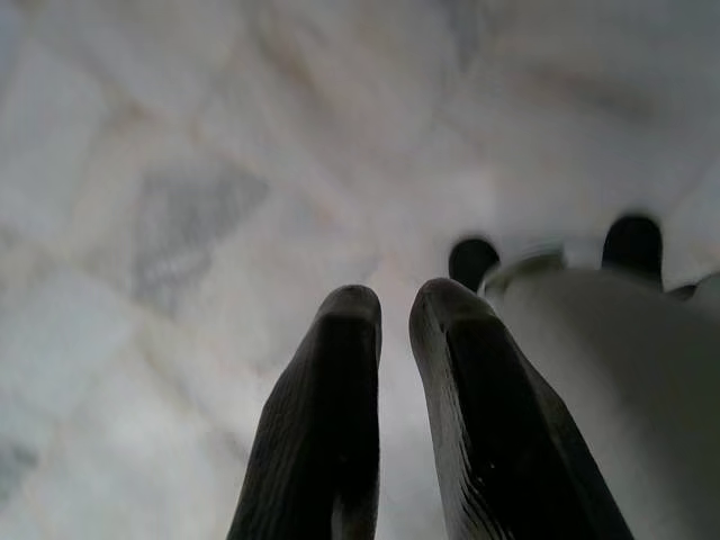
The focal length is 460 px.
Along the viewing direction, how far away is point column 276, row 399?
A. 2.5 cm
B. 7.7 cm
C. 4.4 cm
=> B
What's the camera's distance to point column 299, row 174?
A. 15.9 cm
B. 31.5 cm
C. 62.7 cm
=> C
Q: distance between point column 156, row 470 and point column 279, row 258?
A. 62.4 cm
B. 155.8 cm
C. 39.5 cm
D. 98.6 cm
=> C
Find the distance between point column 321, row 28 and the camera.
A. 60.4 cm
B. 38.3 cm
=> A
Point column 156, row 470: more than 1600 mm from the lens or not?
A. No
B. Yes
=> A
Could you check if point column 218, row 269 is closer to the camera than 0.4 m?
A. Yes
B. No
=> B
